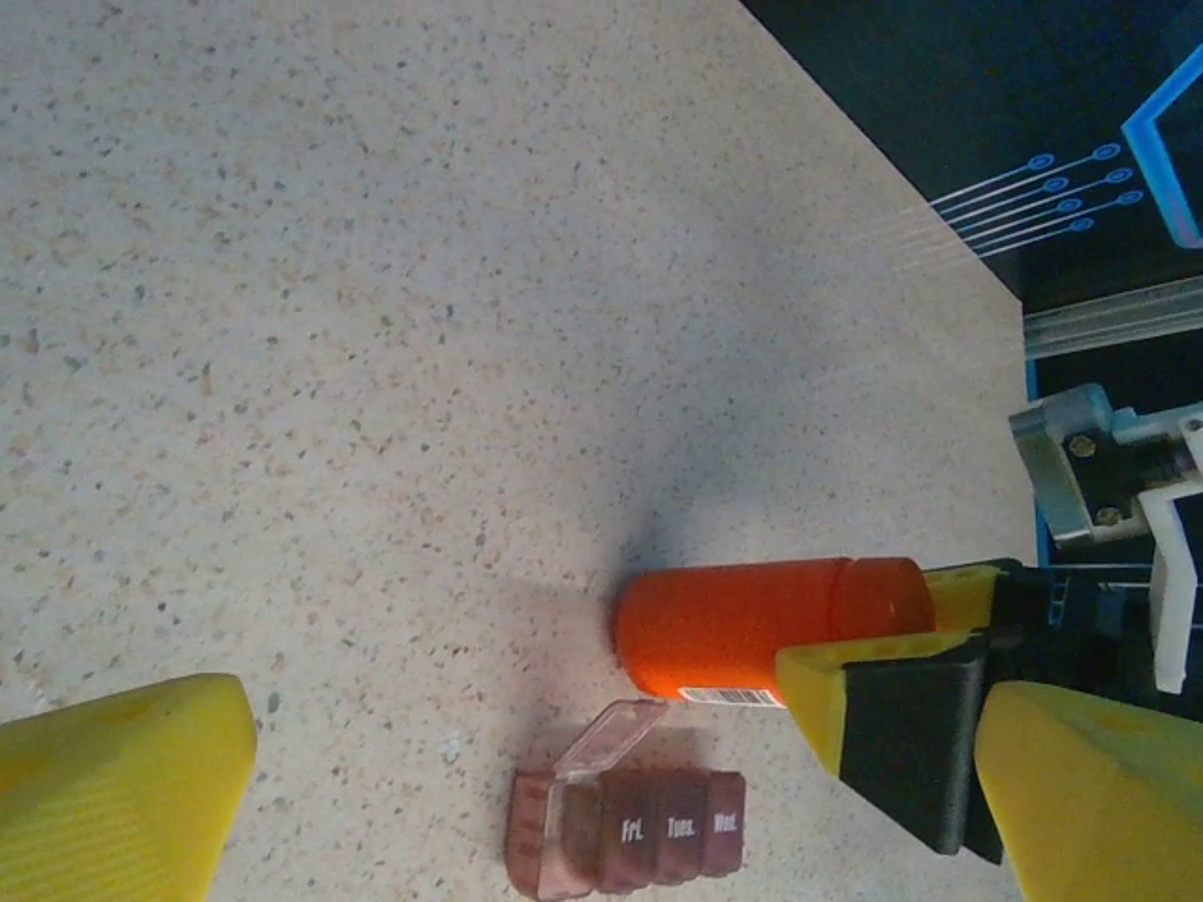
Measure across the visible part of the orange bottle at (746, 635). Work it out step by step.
Real size ≈ 11.6 cm
Endpoints: (617, 644), (932, 623)
Apparent size = sqrt((932 - 617)^2 + (644 - 623)^2) = 316 px
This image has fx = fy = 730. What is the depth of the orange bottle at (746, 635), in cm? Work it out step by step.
Depth = focal length * real size / apparent size = 730 * 11.6 / 316 = 26.8 cm
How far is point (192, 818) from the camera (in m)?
0.08
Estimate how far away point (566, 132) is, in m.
0.32
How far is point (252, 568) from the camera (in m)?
0.21
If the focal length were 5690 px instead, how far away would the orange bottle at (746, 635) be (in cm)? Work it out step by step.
Depth = focal length * real size / apparent size = 5690 * 11.6 / 316 = 208.9 cm
